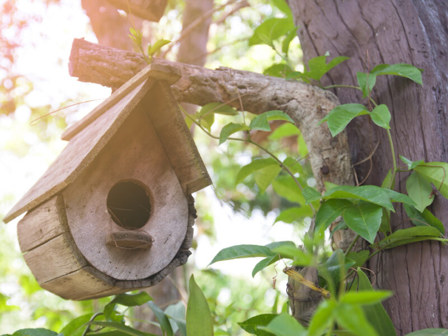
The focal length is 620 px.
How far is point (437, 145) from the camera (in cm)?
71.2
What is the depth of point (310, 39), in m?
0.863
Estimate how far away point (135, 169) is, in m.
0.709
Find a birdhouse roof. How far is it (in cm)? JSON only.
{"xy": [107, 127], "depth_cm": 65.1}
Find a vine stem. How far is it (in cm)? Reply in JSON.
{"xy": [258, 146], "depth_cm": 76.1}
